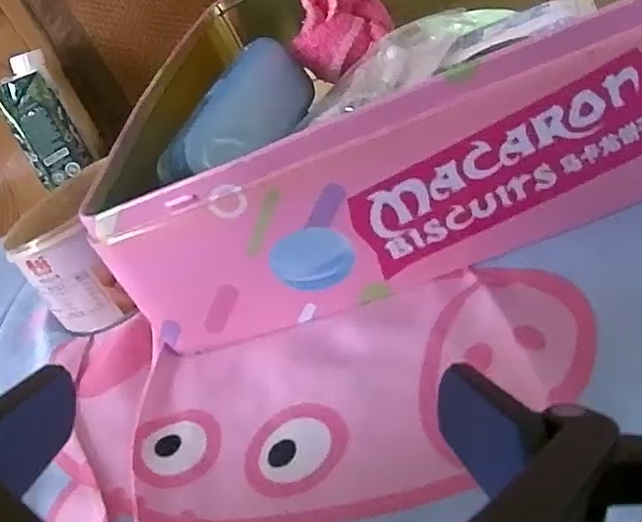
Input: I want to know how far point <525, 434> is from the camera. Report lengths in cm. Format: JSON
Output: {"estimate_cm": 9.4}
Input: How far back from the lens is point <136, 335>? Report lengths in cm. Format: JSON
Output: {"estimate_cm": 28.5}
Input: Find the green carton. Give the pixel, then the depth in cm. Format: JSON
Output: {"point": [42, 121], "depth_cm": 48.2}
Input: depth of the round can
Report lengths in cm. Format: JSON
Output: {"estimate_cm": 28.8}
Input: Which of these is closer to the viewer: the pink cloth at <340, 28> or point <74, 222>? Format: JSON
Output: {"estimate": "point <74, 222>"}
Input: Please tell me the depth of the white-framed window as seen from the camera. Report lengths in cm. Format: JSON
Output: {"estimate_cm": null}
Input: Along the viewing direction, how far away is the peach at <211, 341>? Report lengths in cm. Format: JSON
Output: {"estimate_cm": null}
